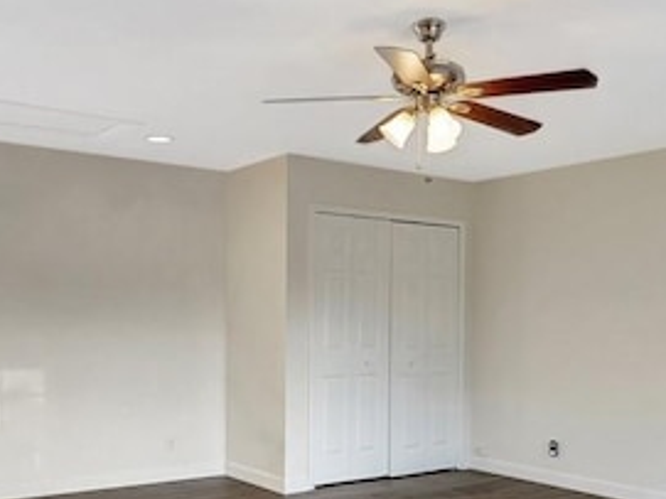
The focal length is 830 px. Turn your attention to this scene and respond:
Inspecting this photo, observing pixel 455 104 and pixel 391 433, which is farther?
pixel 391 433

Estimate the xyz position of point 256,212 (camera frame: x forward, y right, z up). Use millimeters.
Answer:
(6486, -594, 268)

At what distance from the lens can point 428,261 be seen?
705 cm

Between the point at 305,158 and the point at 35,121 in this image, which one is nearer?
the point at 35,121

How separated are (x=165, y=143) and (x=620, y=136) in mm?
3048

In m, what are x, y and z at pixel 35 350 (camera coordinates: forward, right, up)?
(5.82, -2.13, -0.73)

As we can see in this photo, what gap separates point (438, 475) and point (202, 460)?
78.0 inches

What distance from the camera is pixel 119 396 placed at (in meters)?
6.17

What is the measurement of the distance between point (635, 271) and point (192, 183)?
11.3 feet

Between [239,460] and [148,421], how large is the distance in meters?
0.80

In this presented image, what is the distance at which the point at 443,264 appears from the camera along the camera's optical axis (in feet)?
23.4

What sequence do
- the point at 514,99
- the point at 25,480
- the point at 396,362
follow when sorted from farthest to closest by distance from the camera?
the point at 396,362 → the point at 25,480 → the point at 514,99

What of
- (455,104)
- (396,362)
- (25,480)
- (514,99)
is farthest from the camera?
(396,362)

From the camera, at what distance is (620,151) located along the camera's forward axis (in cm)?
603

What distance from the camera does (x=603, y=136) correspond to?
5.58 metres

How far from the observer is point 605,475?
607 cm

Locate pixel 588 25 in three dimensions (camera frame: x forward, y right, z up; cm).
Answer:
(359, 106, 91)

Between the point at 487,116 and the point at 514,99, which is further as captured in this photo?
the point at 514,99

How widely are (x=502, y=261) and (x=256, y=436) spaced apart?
8.32 feet

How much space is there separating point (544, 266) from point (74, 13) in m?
4.38

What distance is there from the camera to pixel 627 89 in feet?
14.8

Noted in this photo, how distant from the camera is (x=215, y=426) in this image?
21.8 feet

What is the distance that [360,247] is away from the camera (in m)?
6.62
